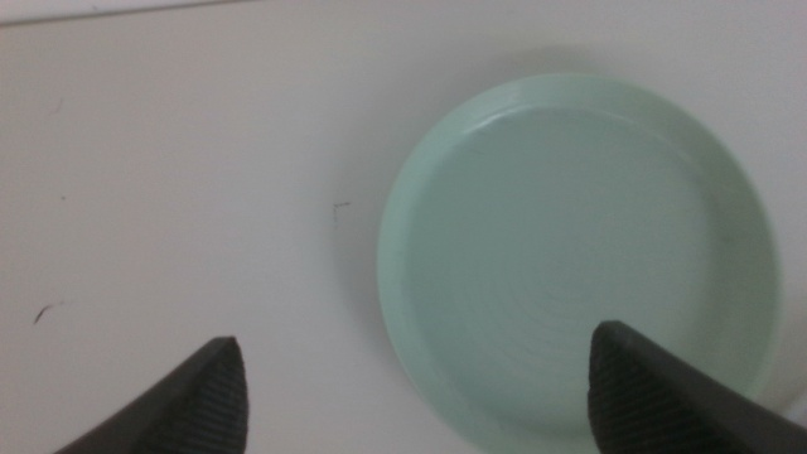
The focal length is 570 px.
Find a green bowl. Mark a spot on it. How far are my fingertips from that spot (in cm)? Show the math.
Where the fingertips would meet: at (422, 376), depth ≈ 11.9 cm
Green bowl: at (574, 254), depth ≈ 29.5 cm
Ahead = object depth - fingertip depth = 29.5 - 11.9 = 17.6 cm
Right of the fingertips ≈ 8.4 cm
Down from the fingertips ≈ -1.7 cm
Distance = √(ahead² + right² + down²) = √(17.6² + 8.4² + (-1.7)²) = 19.6 cm
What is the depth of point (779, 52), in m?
0.324
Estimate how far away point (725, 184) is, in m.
0.292
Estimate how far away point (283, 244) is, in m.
0.290
